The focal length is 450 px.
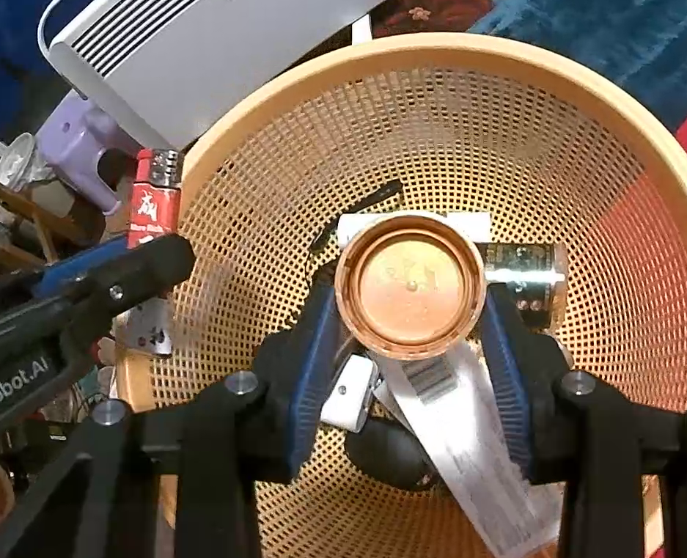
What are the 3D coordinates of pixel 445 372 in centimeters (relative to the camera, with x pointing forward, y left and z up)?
(15.7, -3.5, -3.4)

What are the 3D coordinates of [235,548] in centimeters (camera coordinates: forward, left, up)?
(5.3, 1.6, -3.8)

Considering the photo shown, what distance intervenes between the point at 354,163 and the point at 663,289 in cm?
18.4

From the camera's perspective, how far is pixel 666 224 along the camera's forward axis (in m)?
0.15

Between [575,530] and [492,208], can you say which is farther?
[492,208]

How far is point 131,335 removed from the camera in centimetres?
16.2

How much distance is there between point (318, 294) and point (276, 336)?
1.7 cm

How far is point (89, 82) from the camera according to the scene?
2.442 ft

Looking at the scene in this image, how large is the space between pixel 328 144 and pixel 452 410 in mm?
162

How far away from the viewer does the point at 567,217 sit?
0.21 m

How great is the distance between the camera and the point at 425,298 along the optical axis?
124 mm

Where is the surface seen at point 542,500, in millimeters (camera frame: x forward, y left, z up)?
(137, -66, -83)

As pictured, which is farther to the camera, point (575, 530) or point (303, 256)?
point (303, 256)

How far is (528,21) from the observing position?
0.30 m

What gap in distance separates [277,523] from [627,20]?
16.69 inches

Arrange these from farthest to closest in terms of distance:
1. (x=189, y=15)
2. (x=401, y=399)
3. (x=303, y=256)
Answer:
(x=189, y=15)
(x=303, y=256)
(x=401, y=399)

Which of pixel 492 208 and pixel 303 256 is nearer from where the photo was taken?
pixel 492 208

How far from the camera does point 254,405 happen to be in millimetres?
82

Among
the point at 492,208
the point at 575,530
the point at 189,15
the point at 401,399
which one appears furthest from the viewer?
the point at 189,15

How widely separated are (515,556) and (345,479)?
0.402ft

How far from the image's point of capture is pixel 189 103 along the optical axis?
92.5 centimetres

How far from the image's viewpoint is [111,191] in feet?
3.71

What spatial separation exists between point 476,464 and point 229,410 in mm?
103
